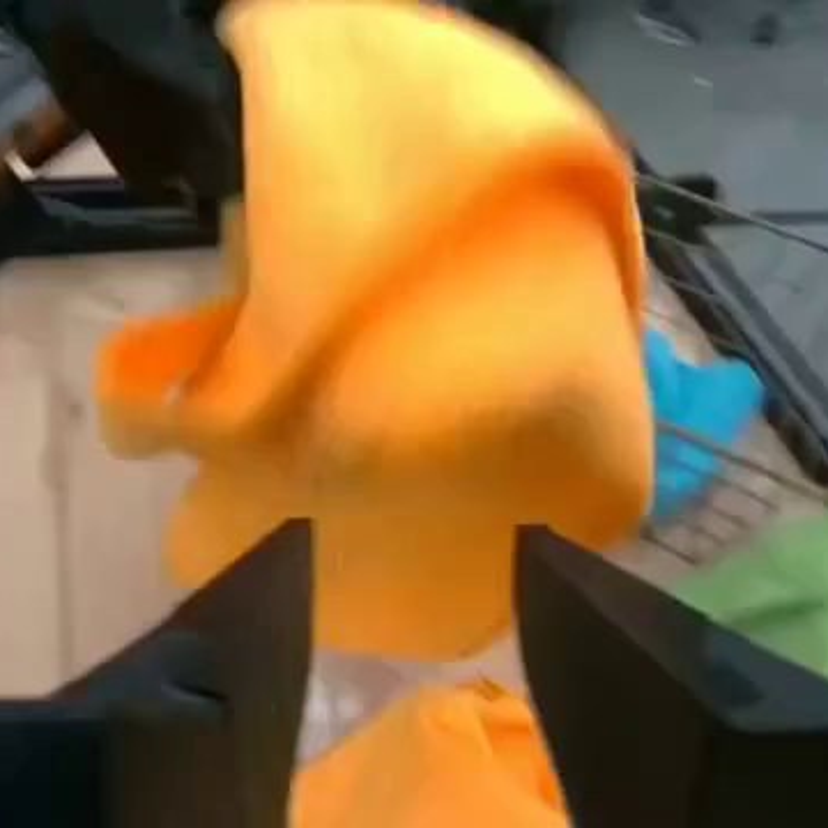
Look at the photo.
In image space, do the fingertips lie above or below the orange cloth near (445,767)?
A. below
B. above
B. above
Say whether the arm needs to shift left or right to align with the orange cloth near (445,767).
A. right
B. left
A. right
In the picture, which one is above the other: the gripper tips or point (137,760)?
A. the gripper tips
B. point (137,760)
A. the gripper tips
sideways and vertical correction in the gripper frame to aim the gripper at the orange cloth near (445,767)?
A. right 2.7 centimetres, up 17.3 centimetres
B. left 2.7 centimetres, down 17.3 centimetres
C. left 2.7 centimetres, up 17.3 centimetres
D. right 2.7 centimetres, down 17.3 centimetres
D. right 2.7 centimetres, down 17.3 centimetres
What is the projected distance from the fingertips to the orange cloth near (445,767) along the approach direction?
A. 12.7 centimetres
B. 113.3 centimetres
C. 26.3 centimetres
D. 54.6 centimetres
A. 12.7 centimetres
